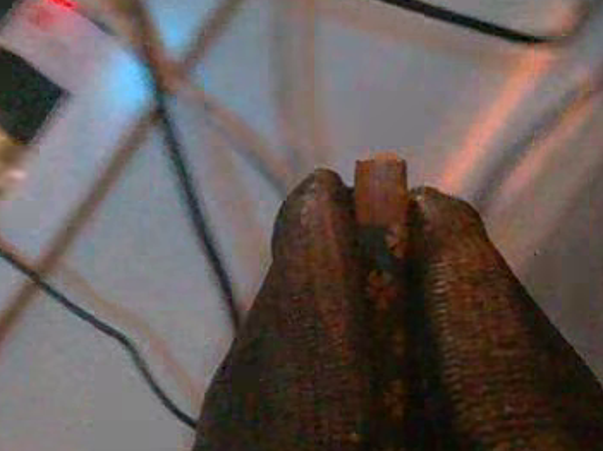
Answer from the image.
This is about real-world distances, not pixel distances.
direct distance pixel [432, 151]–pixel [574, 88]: 0.09 meters
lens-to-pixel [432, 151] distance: 0.40 meters
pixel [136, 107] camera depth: 0.35 meters
